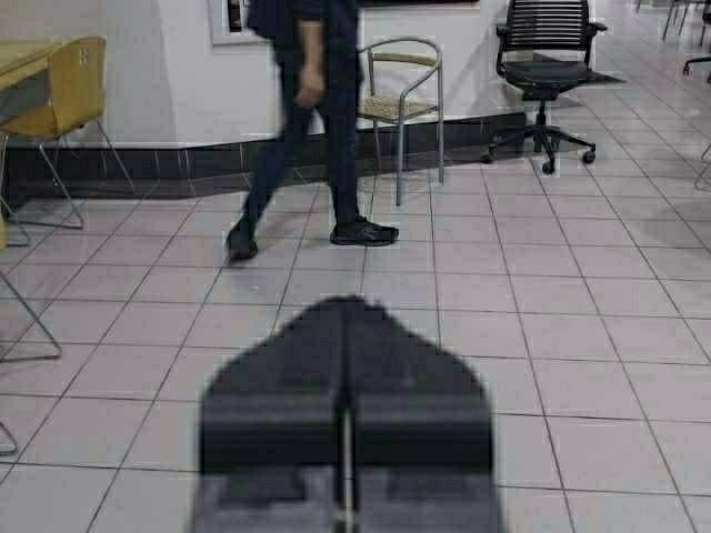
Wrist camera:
Input: More than 1.6 meters between the camera and the spot at pixel (24,58)? (Y/N)
Output: Y
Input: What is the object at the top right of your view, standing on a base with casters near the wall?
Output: A black office chair
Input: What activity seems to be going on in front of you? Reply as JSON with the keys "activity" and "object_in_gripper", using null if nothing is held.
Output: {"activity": "a person is walking across a tiled room", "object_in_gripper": null}
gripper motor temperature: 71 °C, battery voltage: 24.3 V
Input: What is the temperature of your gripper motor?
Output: My gripper motor is at 71 °C.
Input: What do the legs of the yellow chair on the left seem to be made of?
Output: Metal
